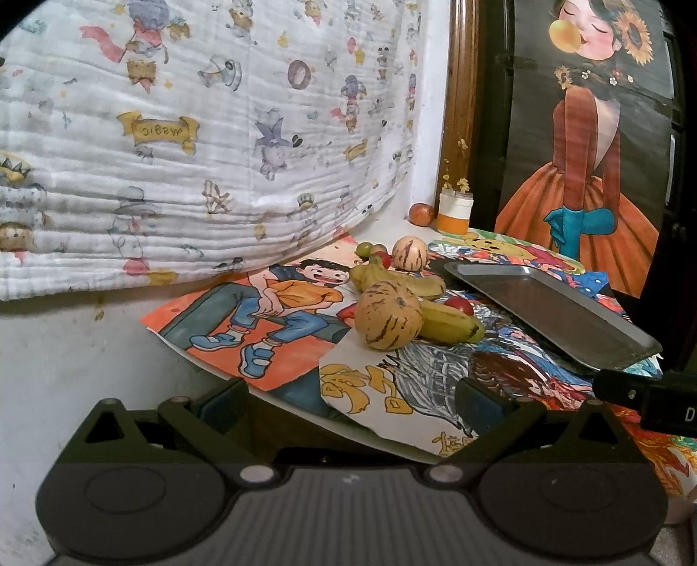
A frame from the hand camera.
| distance from camera to pixel column 227, row 416 | 110mm |
| pixel column 227, row 209 range from camera | 266mm |
| pixel column 560, row 348 distance from viewpoint | 273mm |
